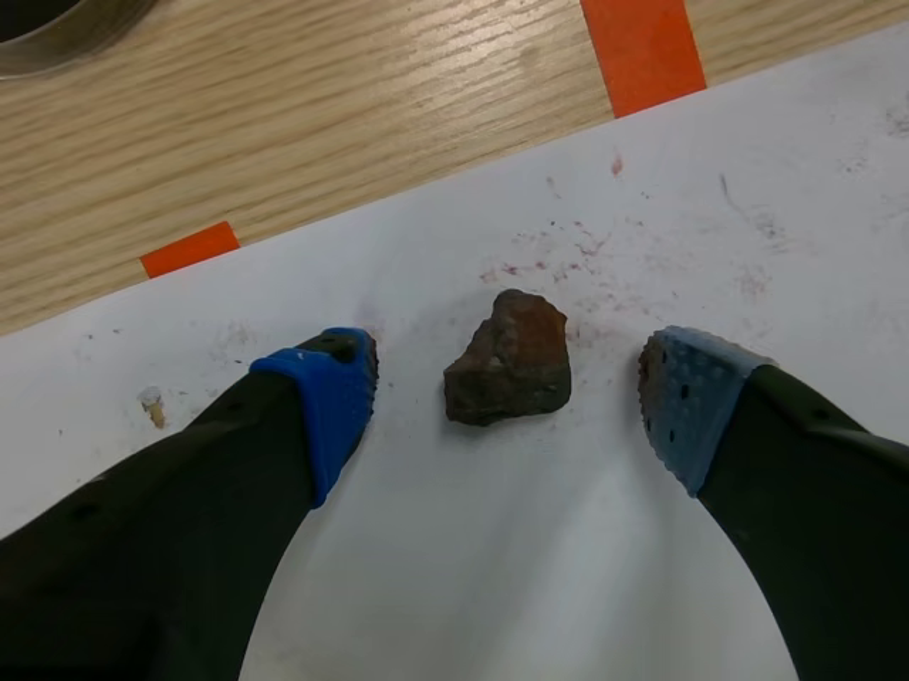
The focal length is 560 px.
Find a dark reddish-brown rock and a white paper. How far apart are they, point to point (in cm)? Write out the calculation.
Dark reddish-brown rock: pixel (507, 375), depth ≈ 10.6 cm
White paper: pixel (597, 569), depth ≈ 12.9 cm
Difference across the image ≈ 5.2 cm
Depth difference = 12.9 - 10.6 = 2.3 cm
Straight-line distance = √(difference across the image² + depth difference²) = √(5.2² + 2.3²) = 5.7 cm
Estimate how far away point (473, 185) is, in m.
0.12
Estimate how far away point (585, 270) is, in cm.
12.1
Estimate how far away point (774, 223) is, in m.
0.12
